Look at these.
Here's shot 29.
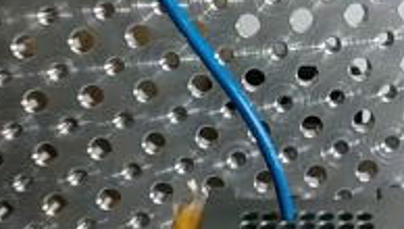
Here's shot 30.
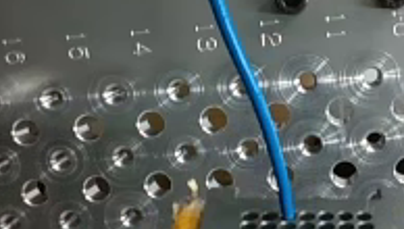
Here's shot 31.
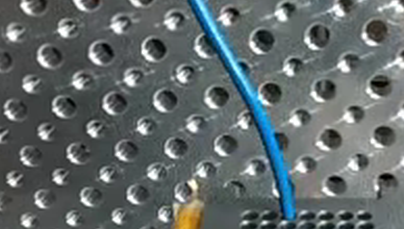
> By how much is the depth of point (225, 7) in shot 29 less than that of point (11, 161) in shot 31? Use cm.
3.8
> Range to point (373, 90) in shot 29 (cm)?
23.1
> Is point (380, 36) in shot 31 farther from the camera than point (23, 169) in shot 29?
No
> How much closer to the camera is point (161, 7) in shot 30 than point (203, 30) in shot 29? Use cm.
3.6
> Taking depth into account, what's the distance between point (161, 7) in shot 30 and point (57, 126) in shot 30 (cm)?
5.1
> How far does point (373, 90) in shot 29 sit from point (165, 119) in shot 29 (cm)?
7.9
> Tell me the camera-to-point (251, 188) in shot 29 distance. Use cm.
24.3
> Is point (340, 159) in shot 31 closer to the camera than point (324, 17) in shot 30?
No
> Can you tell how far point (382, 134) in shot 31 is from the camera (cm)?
23.0
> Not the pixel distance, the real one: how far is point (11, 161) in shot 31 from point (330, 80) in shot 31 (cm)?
13.4
